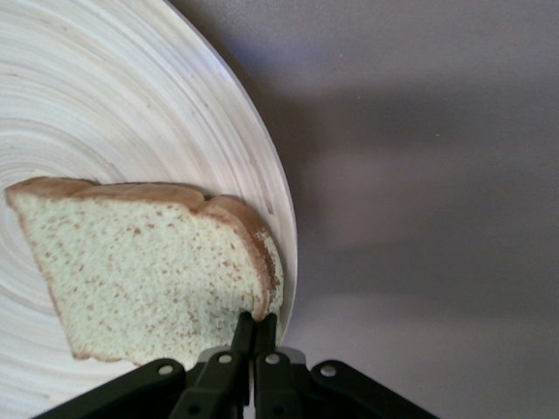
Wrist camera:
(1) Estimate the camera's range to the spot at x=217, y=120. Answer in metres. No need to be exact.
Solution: Around 0.15 m
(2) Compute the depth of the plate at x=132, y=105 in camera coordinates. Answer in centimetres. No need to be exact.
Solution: Around 16 cm
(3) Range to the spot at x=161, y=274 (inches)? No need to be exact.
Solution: Around 7 in
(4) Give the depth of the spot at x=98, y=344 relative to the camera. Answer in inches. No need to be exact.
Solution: Around 8 in
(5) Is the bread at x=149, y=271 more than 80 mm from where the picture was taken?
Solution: Yep
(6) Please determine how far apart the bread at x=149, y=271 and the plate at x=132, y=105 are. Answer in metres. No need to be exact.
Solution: Around 0.08 m
